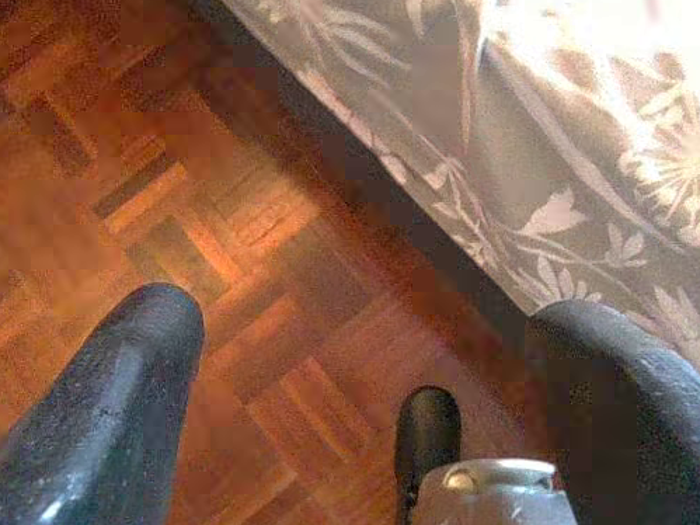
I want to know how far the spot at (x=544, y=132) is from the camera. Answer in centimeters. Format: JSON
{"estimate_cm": 32.1}
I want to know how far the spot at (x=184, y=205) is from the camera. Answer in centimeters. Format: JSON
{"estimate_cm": 70.9}
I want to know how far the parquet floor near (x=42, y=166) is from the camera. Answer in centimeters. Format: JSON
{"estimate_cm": 72.7}
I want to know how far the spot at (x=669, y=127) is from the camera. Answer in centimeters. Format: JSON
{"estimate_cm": 28.0}
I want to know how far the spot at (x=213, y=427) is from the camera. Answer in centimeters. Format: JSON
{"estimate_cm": 65.2}
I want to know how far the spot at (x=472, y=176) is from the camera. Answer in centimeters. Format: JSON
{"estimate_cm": 39.9}
